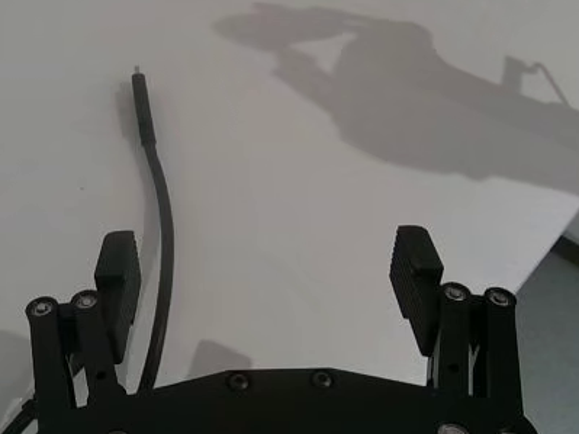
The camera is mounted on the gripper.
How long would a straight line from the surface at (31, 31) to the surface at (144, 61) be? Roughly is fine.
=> My estimate is 6 centimeters.
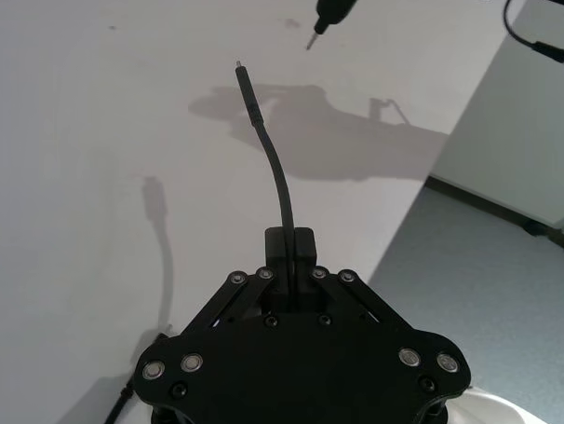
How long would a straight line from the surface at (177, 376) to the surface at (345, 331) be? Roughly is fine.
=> My estimate is 5 centimeters.
